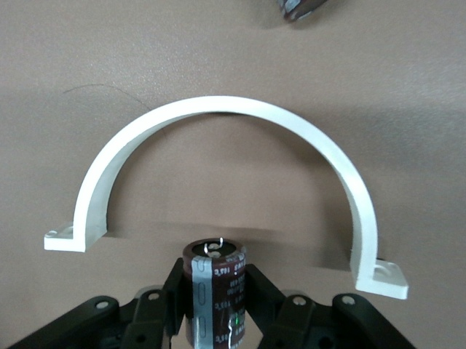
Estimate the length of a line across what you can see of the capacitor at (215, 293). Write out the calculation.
Real size ≈ 2.7 cm
Opposite edges: (188, 293), (245, 293)
Size in pixels = 245 - 188 = 57 px
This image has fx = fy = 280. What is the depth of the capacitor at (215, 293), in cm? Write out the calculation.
Distance = focal length * real size / size in pixels = 280 * 2.7 / 57 = 13.3 cm
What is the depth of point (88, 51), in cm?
15.3
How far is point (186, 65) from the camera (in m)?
0.15
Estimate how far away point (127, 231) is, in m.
0.18
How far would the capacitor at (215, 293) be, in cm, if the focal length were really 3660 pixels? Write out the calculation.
Distance = focal length * real size / size in pixels = 3660 * 2.7 / 57 = 173.4 cm
